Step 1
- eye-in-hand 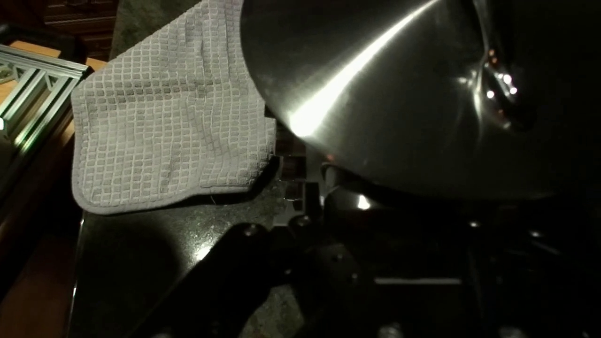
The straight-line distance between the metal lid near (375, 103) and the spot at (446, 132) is 2.6cm.
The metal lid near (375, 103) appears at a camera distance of 12.3cm.
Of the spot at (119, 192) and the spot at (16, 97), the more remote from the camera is the spot at (16, 97).
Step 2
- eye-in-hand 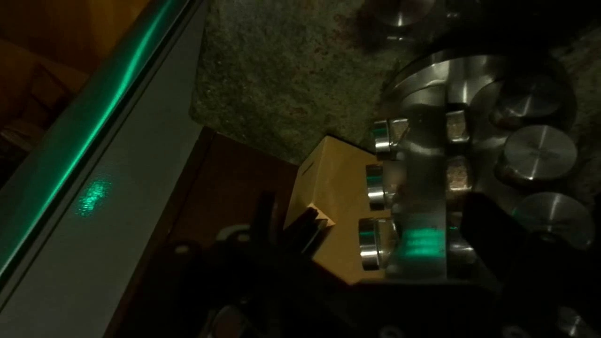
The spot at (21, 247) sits 40.2cm from the camera.
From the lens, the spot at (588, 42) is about 29.8cm away.
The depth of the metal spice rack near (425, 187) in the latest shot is 28.7cm.
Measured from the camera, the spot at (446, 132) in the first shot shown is 11.7cm away.
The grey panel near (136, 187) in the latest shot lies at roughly 46.6cm from the camera.
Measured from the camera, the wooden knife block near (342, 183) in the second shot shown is 44.1cm away.
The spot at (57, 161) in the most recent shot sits 45.9cm from the camera.
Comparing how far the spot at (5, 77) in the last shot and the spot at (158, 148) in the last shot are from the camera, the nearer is the spot at (158, 148) in the last shot.
